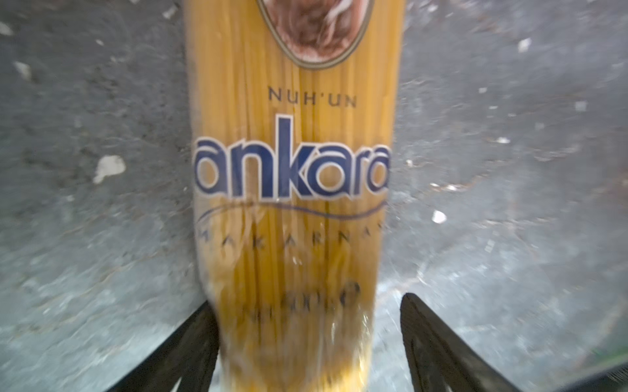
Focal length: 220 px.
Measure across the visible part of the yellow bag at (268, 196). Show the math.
True size: about 6.9 cm
Edge pixels: (194, 196), (386, 196)
Size in pixels = 386 - 194 = 192 px
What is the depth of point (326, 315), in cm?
7.9
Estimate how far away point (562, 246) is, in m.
0.15
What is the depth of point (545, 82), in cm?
12.6
